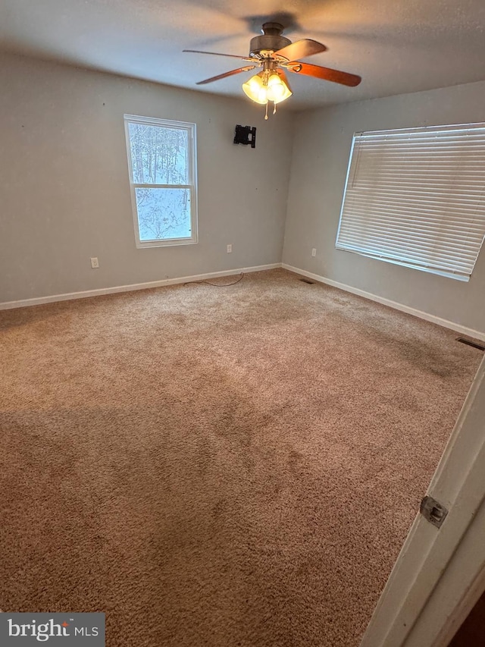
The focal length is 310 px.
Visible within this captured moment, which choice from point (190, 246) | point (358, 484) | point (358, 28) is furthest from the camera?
point (190, 246)

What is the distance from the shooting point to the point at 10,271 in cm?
315

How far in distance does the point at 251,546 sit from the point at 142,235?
345cm

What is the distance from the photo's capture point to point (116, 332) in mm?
2908

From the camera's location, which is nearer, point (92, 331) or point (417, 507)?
point (417, 507)

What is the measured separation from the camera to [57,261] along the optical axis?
11.0 ft

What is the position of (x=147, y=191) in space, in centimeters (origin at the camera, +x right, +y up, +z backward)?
(-113, 156, -365)

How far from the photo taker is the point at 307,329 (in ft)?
10.3

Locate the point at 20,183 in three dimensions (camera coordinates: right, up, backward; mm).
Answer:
(-2122, 1335, -2951)

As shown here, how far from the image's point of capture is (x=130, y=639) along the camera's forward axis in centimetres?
100

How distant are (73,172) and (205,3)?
2134mm

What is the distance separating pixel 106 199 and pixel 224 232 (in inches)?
62.3

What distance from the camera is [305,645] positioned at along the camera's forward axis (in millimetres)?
1013

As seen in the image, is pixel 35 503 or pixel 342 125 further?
pixel 342 125

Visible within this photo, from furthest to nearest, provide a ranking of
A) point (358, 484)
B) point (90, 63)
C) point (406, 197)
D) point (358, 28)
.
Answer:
point (406, 197)
point (90, 63)
point (358, 28)
point (358, 484)

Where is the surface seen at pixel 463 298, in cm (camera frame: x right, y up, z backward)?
(225, 26, -314)

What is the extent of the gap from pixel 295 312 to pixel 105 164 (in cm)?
262

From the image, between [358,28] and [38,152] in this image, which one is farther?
[38,152]

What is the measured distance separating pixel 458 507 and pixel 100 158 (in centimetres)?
390

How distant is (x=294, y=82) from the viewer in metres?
2.92

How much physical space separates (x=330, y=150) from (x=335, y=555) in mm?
4325

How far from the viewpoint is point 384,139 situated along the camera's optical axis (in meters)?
3.44

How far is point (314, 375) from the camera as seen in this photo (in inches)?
95.0
